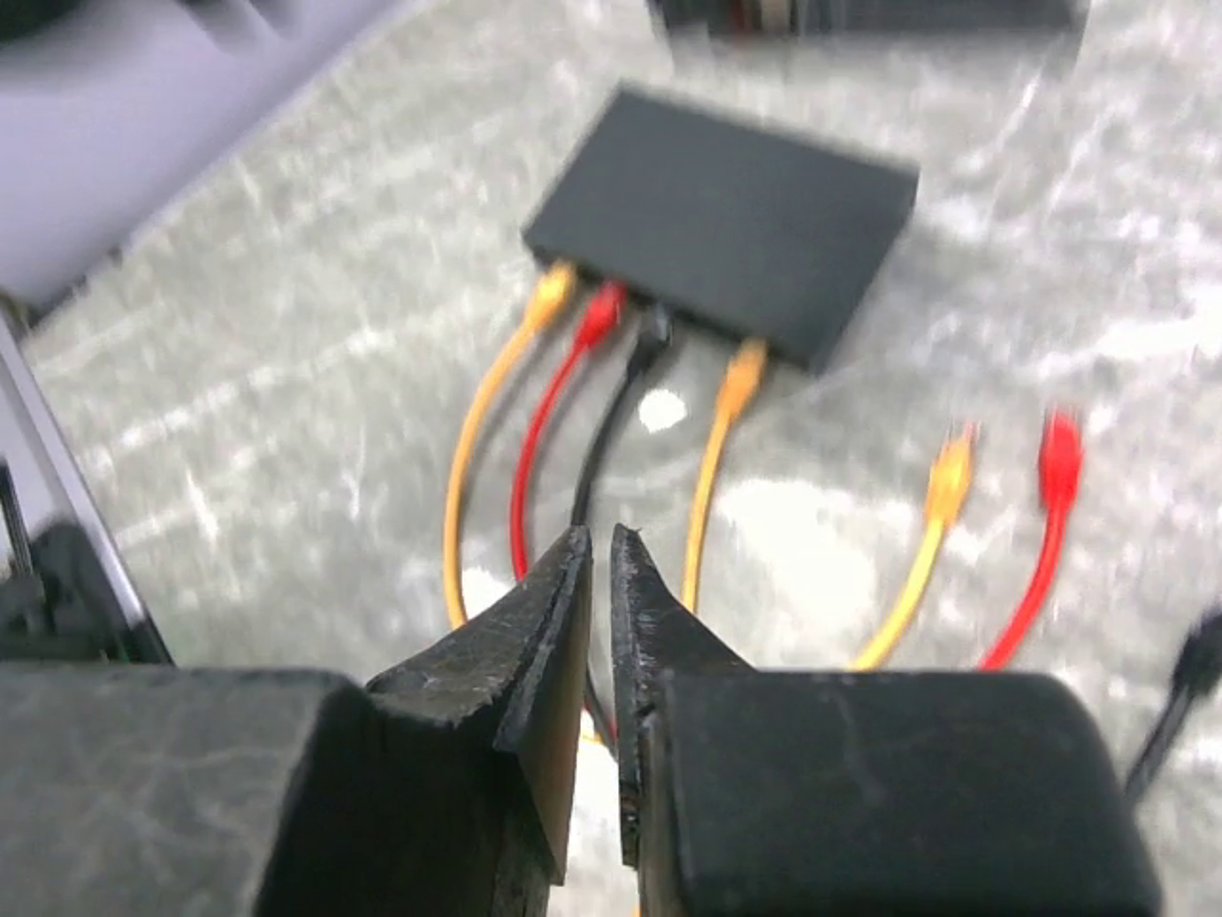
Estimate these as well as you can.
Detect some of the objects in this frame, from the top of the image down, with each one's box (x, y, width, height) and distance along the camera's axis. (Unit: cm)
- black box: [523, 90, 395, 281], 33.9 cm
- yellow cable: [443, 264, 134, 365], 36.0 cm
- red cable: [510, 281, 116, 298], 35.0 cm
- black cable: [571, 306, 101, 451], 33.6 cm
- yellow cable: [682, 340, 86, 273], 32.2 cm
- red cable: [978, 411, 107, 260], 28.6 cm
- yellow cable: [852, 428, 124, 244], 29.5 cm

